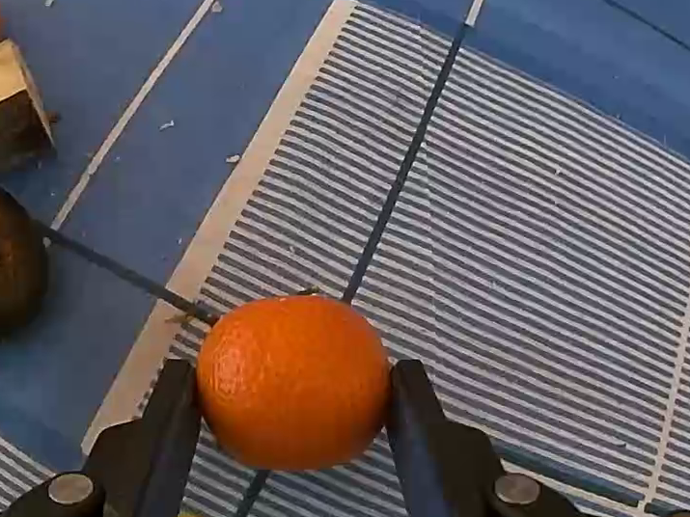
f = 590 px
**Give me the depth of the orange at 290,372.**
101 millimeters

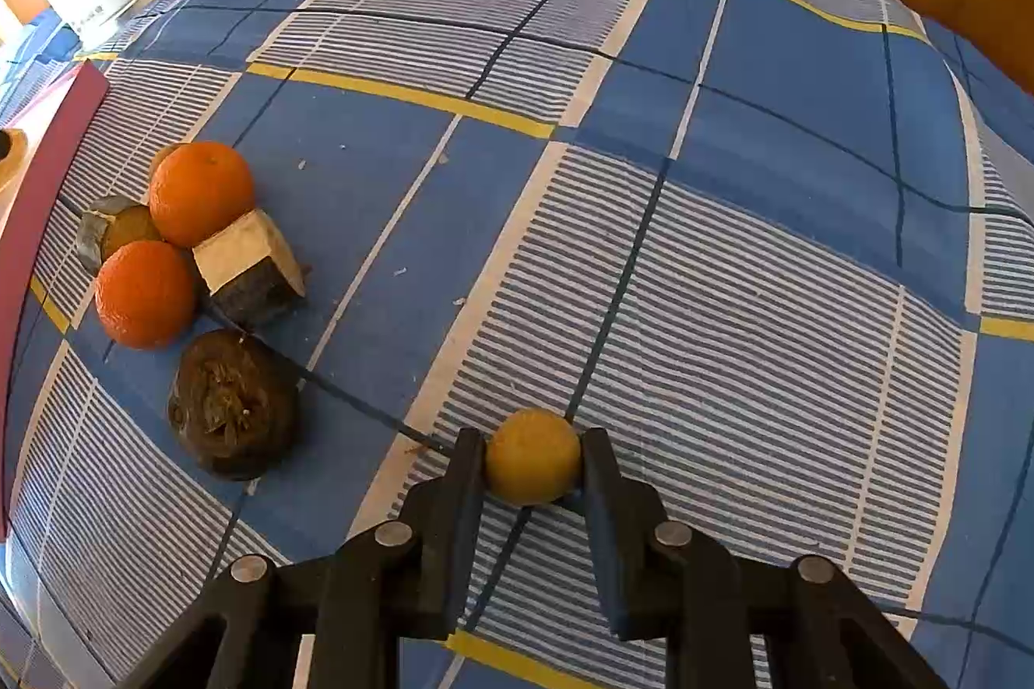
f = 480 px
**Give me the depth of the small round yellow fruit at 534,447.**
109 millimeters

